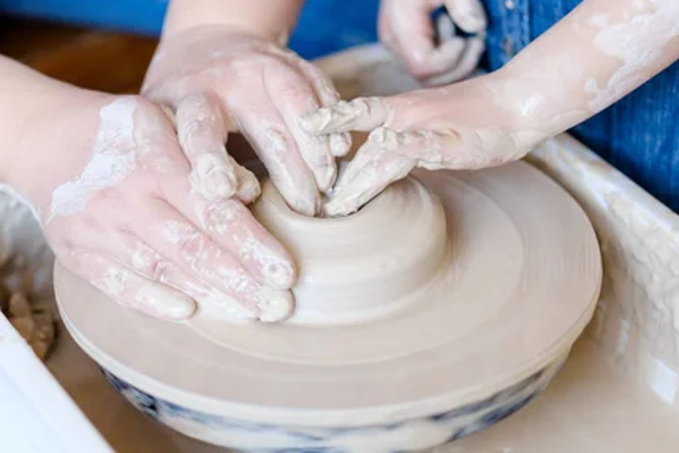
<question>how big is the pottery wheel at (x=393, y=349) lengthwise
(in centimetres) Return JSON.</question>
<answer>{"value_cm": 27.0}</answer>
